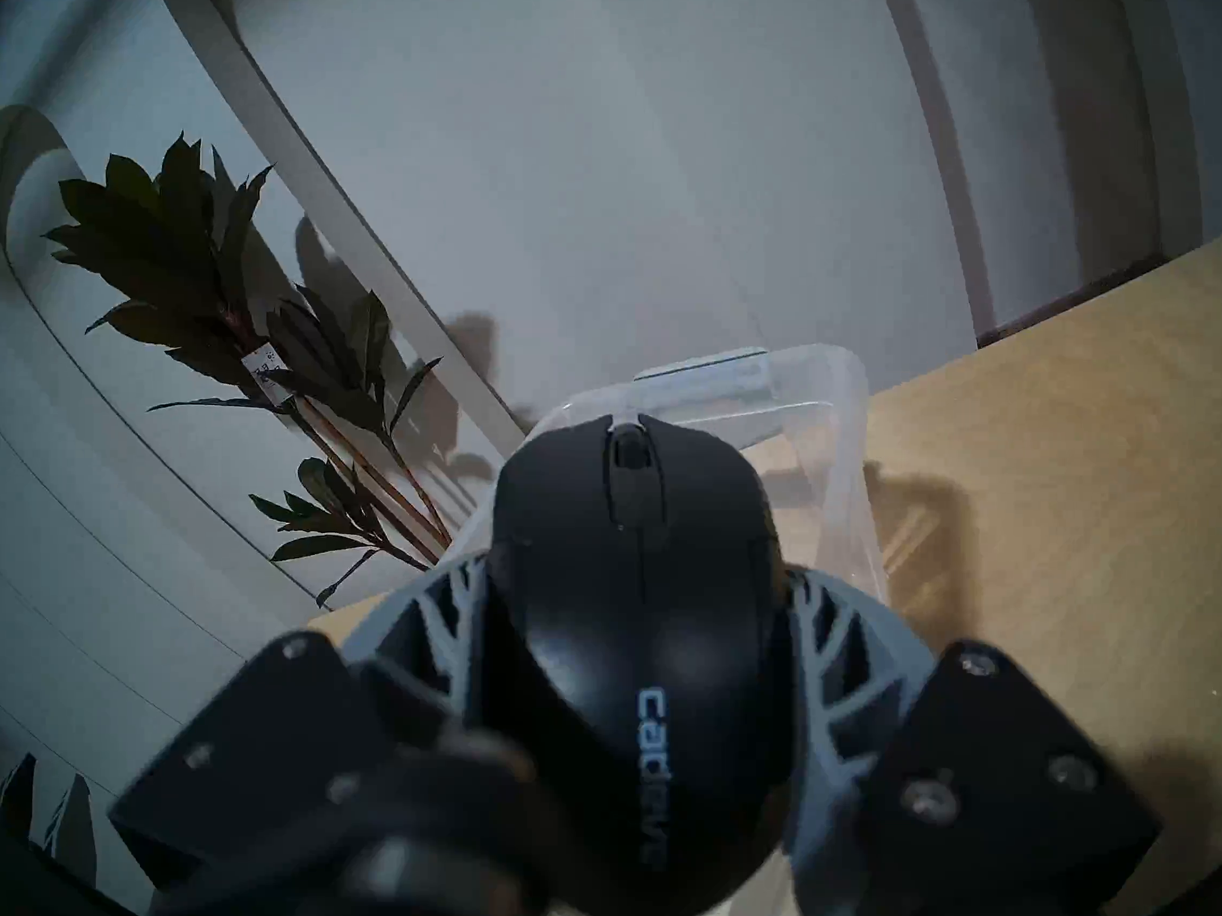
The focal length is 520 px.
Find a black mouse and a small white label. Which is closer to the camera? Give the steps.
Black mouse: at (636, 632), depth ≈ 8.4 cm
Small white label: at (263, 361), depth ≈ 106.5 cm
Comparison: 8.4 < 106.5
Closer: black mouse
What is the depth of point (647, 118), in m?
1.218
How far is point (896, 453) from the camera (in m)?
0.384
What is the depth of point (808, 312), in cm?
131.9
